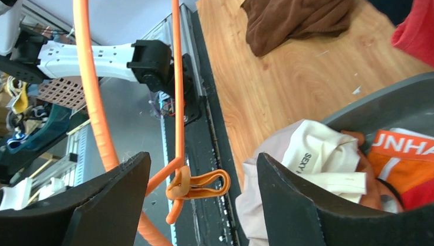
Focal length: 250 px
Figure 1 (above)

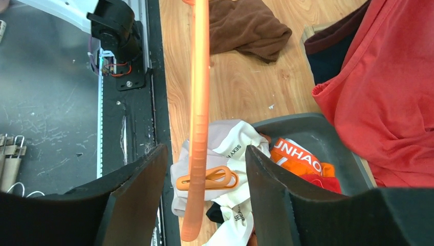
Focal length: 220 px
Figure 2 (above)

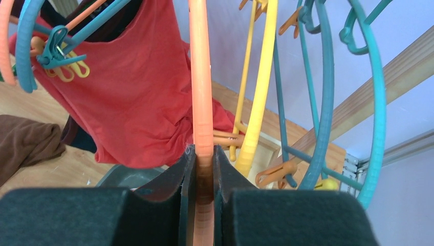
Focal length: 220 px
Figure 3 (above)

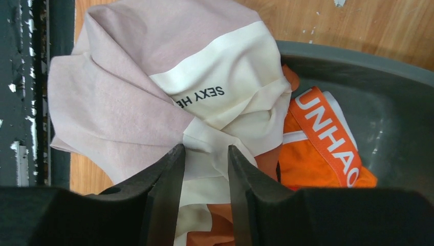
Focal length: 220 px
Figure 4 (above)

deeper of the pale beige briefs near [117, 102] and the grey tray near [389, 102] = the grey tray
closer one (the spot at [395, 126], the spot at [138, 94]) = the spot at [138, 94]
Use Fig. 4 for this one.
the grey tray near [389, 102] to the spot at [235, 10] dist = 17 cm
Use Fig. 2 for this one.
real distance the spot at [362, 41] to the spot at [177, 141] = 36 cm
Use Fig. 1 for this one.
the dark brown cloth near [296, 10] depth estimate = 44 cm
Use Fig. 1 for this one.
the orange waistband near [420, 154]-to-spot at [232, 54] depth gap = 28 cm
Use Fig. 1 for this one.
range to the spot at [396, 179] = 29 cm
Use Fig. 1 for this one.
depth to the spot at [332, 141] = 30 cm
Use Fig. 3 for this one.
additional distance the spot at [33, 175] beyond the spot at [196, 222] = 42 cm
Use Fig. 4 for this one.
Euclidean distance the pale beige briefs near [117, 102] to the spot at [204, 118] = 6 cm
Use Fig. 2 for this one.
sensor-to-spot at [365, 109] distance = 37 cm
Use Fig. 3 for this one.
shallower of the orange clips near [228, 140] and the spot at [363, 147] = the orange clips near [228, 140]
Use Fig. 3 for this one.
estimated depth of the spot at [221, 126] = 63 cm
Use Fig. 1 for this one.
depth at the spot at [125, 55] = 49 cm
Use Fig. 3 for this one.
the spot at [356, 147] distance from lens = 71 cm
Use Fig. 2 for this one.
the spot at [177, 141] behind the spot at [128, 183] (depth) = 39 cm
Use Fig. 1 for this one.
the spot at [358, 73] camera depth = 38 cm
